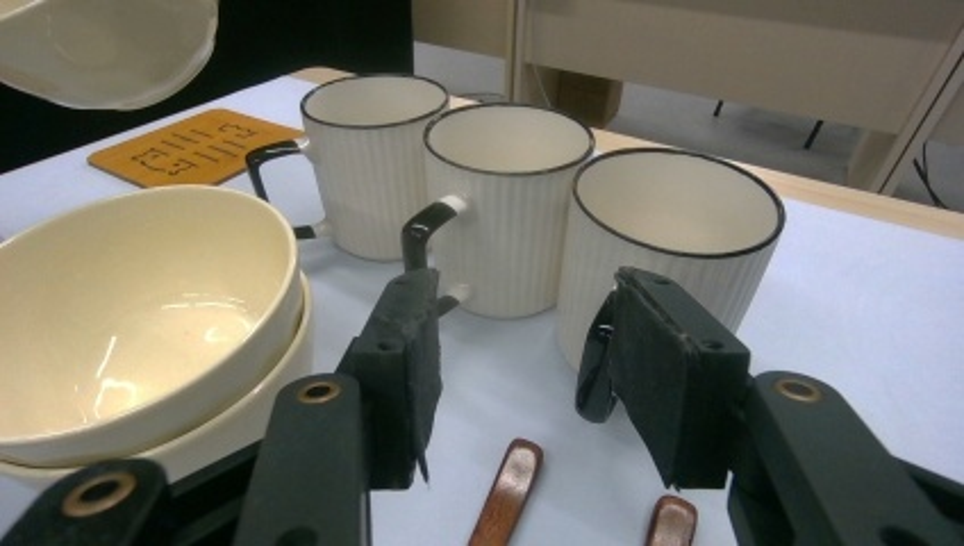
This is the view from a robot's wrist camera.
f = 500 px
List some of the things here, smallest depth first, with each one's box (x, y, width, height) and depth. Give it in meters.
- cream bowl: [0, 278, 314, 211], 0.169 m
- cream bowl: [0, 0, 218, 109], 0.190 m
- brown wooden utensil: [468, 439, 75, 107], 0.206 m
- cream bowl: [0, 187, 305, 279], 0.216 m
- white ribbed mug: [402, 102, 191, 216], 0.220 m
- white ribbed mug: [557, 148, 227, 221], 0.242 m
- white ribbed mug: [248, 75, 200, 187], 0.265 m
- orange wooden coaster: [89, 109, 213, 78], 0.455 m

